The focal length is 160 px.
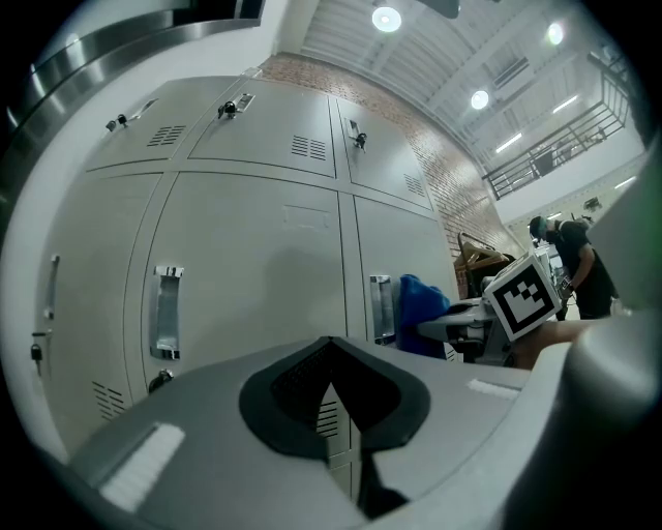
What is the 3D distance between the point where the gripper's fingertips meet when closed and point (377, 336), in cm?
13.1

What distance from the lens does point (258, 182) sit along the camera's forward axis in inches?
8.20

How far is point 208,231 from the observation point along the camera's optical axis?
166mm

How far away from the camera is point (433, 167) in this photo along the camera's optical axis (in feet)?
6.915

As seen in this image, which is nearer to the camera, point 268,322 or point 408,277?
point 268,322

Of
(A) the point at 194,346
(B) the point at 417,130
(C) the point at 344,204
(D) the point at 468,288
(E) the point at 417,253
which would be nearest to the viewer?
(A) the point at 194,346

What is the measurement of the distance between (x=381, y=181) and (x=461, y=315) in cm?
29.9

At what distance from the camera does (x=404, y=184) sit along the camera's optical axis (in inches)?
13.91

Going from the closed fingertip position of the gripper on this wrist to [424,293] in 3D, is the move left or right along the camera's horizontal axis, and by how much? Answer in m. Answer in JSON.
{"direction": "right", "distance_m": 0.127}

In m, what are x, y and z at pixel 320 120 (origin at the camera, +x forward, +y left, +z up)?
(0.311, 0.030, 0.360)

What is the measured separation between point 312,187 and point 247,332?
230mm

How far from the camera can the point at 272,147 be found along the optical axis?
9.27 inches

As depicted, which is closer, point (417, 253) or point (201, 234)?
point (201, 234)

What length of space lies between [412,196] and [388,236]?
174mm

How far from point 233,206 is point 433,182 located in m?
2.643

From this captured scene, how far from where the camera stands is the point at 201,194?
0.171 m

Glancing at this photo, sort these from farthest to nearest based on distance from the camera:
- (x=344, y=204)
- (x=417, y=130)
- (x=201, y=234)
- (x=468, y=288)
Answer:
(x=417, y=130), (x=468, y=288), (x=344, y=204), (x=201, y=234)

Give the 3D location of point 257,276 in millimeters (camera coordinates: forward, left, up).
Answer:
(177, 90, -16)

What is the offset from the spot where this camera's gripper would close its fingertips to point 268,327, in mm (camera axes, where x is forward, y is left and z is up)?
(56, 81, -21)

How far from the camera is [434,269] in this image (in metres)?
0.307

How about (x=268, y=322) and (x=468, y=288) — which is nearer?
(x=268, y=322)

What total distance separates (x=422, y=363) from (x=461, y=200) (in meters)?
3.301

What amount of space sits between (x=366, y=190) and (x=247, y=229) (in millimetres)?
227

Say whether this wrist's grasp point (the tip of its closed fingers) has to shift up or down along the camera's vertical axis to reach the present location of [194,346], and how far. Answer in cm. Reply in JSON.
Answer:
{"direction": "down", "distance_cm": 3.9}

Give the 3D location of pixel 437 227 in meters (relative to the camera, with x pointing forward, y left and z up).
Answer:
(0.360, -0.275, 0.095)

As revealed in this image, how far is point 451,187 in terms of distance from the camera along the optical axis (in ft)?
7.013

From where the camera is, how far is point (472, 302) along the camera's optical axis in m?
0.184
